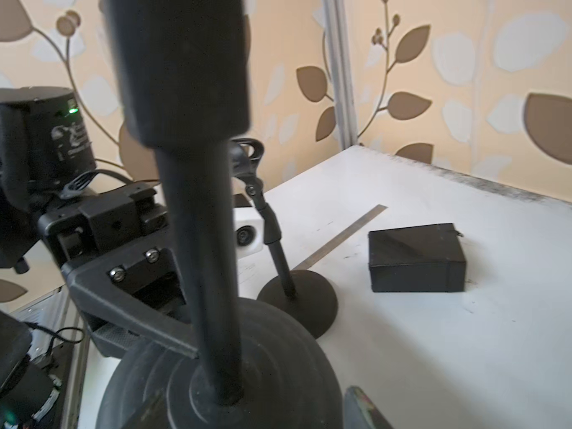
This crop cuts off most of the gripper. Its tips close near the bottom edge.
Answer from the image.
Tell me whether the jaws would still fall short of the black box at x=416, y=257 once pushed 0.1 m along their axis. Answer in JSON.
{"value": true}

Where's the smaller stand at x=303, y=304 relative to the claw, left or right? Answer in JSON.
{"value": "right"}

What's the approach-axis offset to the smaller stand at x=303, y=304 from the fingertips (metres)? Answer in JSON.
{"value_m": 0.242}

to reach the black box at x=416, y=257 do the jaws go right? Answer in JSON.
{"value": true}

